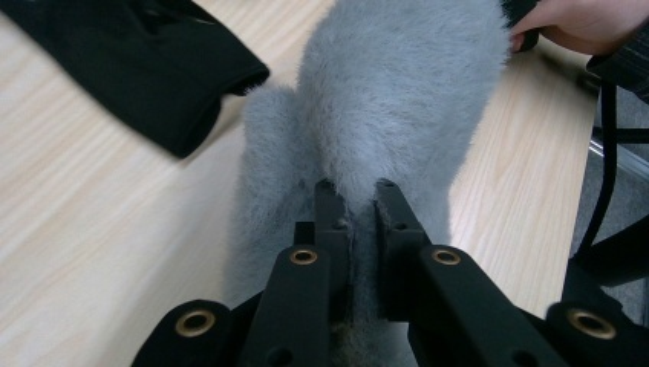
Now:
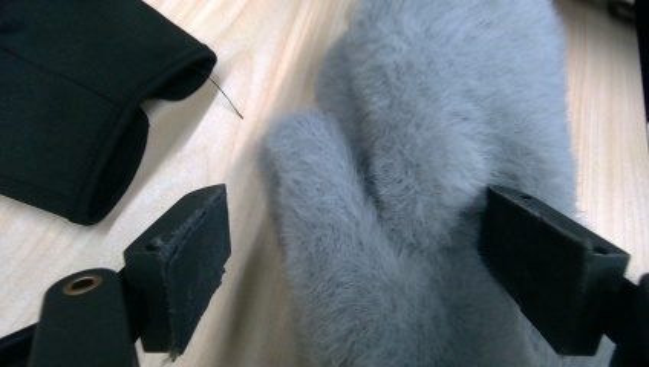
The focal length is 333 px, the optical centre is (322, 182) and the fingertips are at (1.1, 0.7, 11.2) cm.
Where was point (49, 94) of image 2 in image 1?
[176, 80]
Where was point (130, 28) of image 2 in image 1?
[223, 48]
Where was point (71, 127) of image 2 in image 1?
[182, 100]
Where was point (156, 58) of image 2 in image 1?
[235, 68]
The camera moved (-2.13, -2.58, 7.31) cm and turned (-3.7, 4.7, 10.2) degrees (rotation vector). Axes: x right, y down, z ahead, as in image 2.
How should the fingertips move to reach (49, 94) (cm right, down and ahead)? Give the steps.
In image 1: (176, 80)
Lens distortion: small
With the camera's turn undone = (176, 80) rotated by (3.7, -4.7, -10.2) degrees = (120, 83)
Parallax in x = 120 - 49 = 71 px
Pixels from centre = 120 - 322 = -202 px
Depth = (focal length × move right - pixels from centre × move ahead) / parallax = (333 × (-2.13) - (-202) × 7.31) / 71 = (-709.29 - (-1476.62)) / 71 = 767.33 / 71 = 10.8 cm
Right of the camera ≈ -9.0 cm
Down from the camera ≈ -3.0 cm
Offset = (right, down, depth) - fingertips = (-9.0, -3.0, 10.8) - (1.1, 0.7, 11.2) = (-10.1, -3.7, -0.4) cm
Between the fingers? no
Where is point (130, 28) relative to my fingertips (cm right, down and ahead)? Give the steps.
In image 1: (223, 48)
Lens distortion: small
With the camera's turn undone = (223, 48) rotated by (3.7, -4.7, -10.2) degrees = (164, 41)
Parallax in x = 164 - 130 = 34 px
Pixels from centre = 164 - 322 = -158 px
Depth = (focal length × move right - pixels from centre × move ahead) / parallax = (333 × (-2.13) - (-158) × 7.31) / 34 = (-709.29 - (-1154.98)) / 34 = 445.69 / 34 = 13.1 cm
Right of the camera = (x - centre x) × depth / focal length = (130 - 322) × 13.1 / 333 = -7.6 cm
Down from the camera = (y - centre y) × depth / focal length = (28 - 182) × 13.1 / 333 = -6.1 cm
Offset = (right, down, depth) - fingertips = (-7.6, -6.1, 13.1) - (1.1, 0.7, 11.2) = (-8.7, -6.8, 1.9) cm
Between the fingers? no
